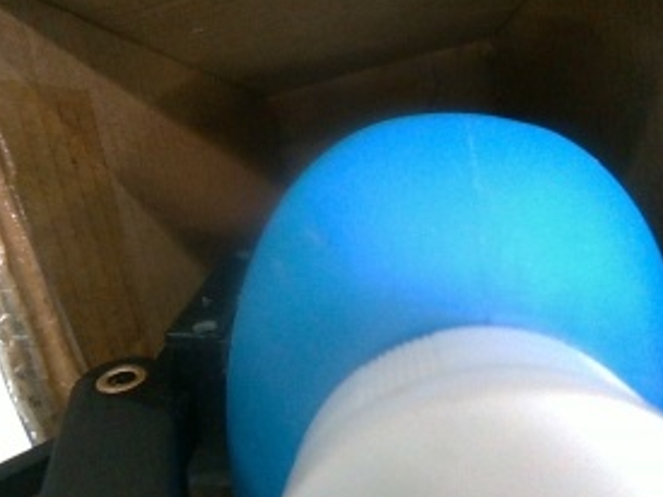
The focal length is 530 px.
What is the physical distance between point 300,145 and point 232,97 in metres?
0.049

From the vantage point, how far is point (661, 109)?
8.8 cm

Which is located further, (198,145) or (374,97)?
(374,97)

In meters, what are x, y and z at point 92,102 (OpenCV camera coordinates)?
(-0.038, -0.023, 0.085)

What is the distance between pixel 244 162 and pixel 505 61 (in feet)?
0.314

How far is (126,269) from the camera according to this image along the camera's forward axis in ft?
0.290

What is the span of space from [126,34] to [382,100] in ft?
0.377

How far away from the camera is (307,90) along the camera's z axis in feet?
0.644

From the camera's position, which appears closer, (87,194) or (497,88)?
(87,194)

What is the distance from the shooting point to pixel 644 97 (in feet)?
0.303

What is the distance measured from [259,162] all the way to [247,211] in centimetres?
2.8

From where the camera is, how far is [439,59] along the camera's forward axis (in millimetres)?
191

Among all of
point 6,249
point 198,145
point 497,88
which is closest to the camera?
point 6,249

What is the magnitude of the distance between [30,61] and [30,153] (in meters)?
0.013

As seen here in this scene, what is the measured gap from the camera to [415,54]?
184mm

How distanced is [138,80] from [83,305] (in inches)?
1.82

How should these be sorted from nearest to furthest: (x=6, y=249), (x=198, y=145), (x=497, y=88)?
1. (x=6, y=249)
2. (x=198, y=145)
3. (x=497, y=88)

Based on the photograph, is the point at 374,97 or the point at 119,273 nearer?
the point at 119,273

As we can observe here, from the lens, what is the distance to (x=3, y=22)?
2.68 inches

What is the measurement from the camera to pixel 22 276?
0.219 feet

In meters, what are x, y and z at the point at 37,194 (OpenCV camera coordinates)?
(-0.038, -0.007, 0.071)

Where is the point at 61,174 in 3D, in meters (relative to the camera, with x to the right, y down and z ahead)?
(-0.038, -0.010, 0.076)

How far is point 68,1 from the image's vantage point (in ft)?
0.252
